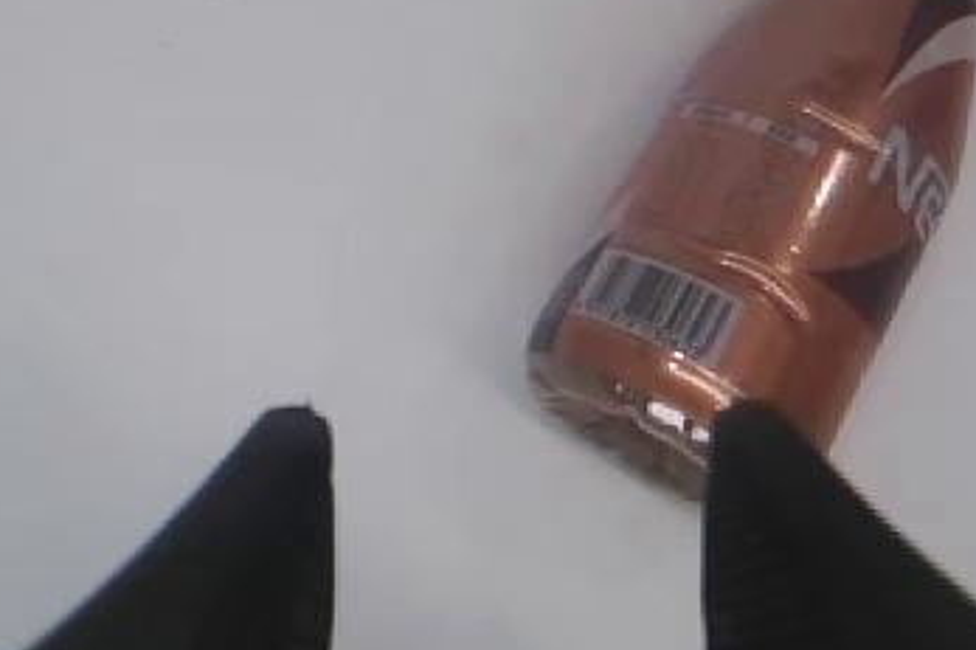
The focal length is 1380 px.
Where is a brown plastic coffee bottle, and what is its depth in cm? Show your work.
Position in the image: (766, 229)
Opposite edges: (716, 43), (952, 190)
Span in the image = √((952 − 716)² + (190 − 43)²) = 278 px
Actual span ≈ 5.2 cm
Depth = focal length × actual span / span in the image = 1380 × 5.2 / 278 = 25.8 cm
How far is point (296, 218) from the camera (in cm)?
29.3
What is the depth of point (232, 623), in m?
0.084
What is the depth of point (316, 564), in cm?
10.9
